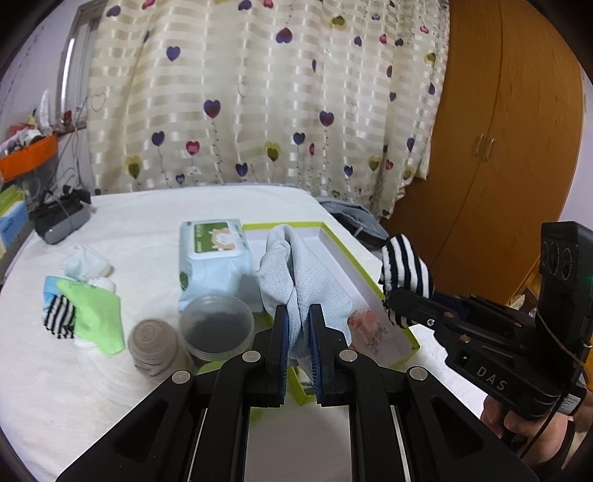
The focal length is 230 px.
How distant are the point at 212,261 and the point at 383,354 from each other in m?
0.227

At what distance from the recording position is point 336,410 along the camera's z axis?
0.610 ft

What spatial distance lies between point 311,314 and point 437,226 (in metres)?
1.004

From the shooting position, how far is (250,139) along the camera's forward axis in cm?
66.6

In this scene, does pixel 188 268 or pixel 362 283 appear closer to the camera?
pixel 188 268

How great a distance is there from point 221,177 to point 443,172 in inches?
35.77

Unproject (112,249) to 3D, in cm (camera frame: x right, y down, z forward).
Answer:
(-31.4, -0.4, 29.7)

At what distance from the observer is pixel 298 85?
597 millimetres

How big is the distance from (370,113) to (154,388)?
1.015 meters

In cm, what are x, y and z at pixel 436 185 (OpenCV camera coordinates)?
(62.2, -29.5, 84.9)

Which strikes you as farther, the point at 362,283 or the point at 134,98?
the point at 134,98

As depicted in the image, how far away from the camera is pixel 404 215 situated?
1.034m

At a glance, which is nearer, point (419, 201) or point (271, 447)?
point (271, 447)

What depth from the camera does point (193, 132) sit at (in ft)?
1.932

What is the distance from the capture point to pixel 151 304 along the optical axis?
0.799ft

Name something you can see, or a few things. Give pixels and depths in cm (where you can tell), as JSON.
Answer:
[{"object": "clear round lid", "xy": [217, 328]}, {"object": "light blue sock", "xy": [300, 282], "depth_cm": 11.9}, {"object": "rolled grey sock", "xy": [155, 345], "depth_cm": 13.7}]

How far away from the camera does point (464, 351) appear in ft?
0.285

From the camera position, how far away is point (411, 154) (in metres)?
0.840
